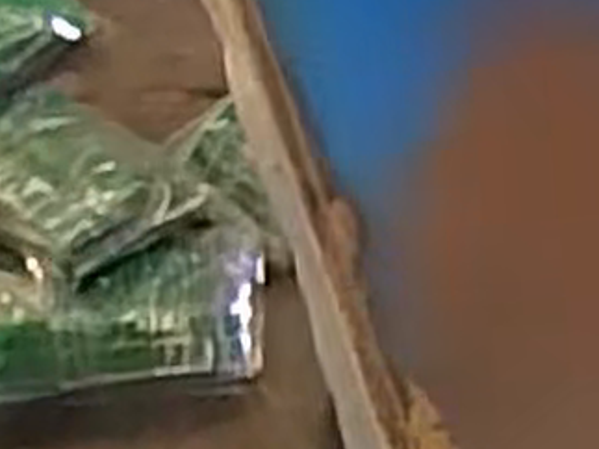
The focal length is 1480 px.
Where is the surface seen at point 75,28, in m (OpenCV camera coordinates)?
(-0.223, -0.194, 1.475)

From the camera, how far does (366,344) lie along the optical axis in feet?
1.69

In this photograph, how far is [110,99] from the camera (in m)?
1.49

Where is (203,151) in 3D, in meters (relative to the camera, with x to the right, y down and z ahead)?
(-0.090, -0.069, 1.393)

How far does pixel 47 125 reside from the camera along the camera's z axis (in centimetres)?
135.9

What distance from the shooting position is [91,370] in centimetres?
124.4

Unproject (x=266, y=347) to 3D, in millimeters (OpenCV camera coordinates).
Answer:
(-29, 107, 1294)

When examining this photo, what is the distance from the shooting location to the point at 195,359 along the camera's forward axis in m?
1.26

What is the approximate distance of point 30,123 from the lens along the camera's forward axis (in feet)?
4.49

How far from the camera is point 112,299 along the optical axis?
1278 mm

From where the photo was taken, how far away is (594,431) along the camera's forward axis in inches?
19.99

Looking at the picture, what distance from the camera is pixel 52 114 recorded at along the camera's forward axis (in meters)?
1.37
